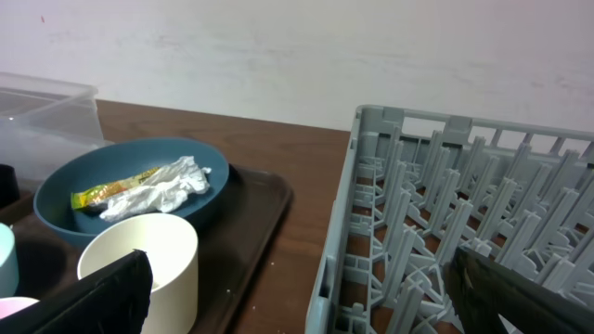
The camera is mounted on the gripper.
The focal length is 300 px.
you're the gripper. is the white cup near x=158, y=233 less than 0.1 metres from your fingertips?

Nope

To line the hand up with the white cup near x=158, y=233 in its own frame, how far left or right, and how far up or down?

Left: 0.107 metres, down: 0.075 metres

